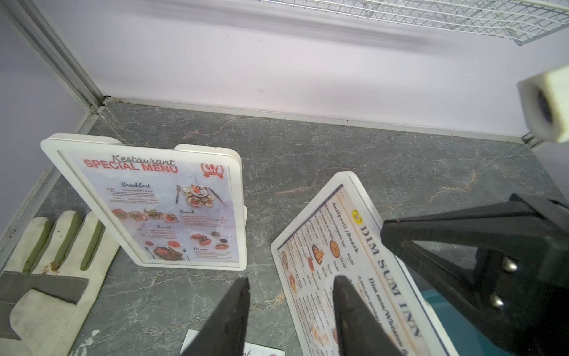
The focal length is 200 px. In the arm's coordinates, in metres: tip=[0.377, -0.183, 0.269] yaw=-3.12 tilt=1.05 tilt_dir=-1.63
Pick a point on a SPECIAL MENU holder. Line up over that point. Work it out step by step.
SPECIAL MENU holder: at (55, 142)
Where the gripper would land: (264, 306)
Error right in the picture ≈ -0.192 m
Error up in the picture ≈ 0.105 m
Picture right, in the arm's axes = (cos(yaw), sin(yaw)) = (cos(-3.12), sin(-3.12)) = (-1.000, -0.022)
Picture up, in the arm's axes = (-sin(yaw), cos(yaw)) = (0.022, -1.000)
Move = error right × picture right + error up × picture up = -0.192 × (-1.000, -0.022) + 0.105 × (0.022, -1.000) = (0.194, -0.101) m
Goal = tip + move = (0.377, -0.183) + (0.194, -0.101) = (0.571, -0.284) m
Length of the move = √(0.194² + (-0.101)²) = 0.219 m
Lined up to begin with (within 0.02 m)? 0.219 ≥ 0.02, so no
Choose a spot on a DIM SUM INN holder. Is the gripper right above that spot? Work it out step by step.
DIM SUM INN holder: at (350, 180)
Where the gripper would land: (264, 306)
Error right in the picture ≈ 0.062 m
Error up in the picture ≈ 0.084 m
Picture right, in the arm's axes = (cos(yaw), sin(yaw)) = (cos(-3.12), sin(-3.12)) = (-1.000, -0.022)
Picture up, in the arm's axes = (-sin(yaw), cos(yaw)) = (0.022, -1.000)
Move = error right × picture right + error up × picture up = 0.062 × (-1.000, -0.022) + 0.084 × (0.022, -1.000) = (-0.060, -0.085) m
Goal = tip + move = (0.377, -0.183) + (-0.060, -0.085) = (0.317, -0.268) m
Length of the move = √((-0.060)² + (-0.085)²) = 0.104 m
Lined up (within 0.02 m)? 0.104 ≥ 0.02, so no
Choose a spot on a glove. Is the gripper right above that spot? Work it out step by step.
Glove: at (52, 317)
Where the gripper would land: (264, 306)
Error right in the picture ≈ -0.285 m
Error up in the picture ≈ -0.013 m
Picture right, in the arm's axes = (cos(yaw), sin(yaw)) = (cos(-3.12), sin(-3.12)) = (-1.000, -0.022)
Picture up, in the arm's axes = (-sin(yaw), cos(yaw)) = (0.022, -1.000)
Move = error right × picture right + error up × picture up = -0.285 × (-1.000, -0.022) + (-0.013) × (0.022, -1.000) = (0.285, 0.019) m
Goal = tip + move = (0.377, -0.183) + (0.285, 0.019) = (0.662, -0.164) m
Length of the move = √(0.285² + 0.019²) = 0.286 m
Lined up (within 0.02 m)? 0.286 ≥ 0.02, so no
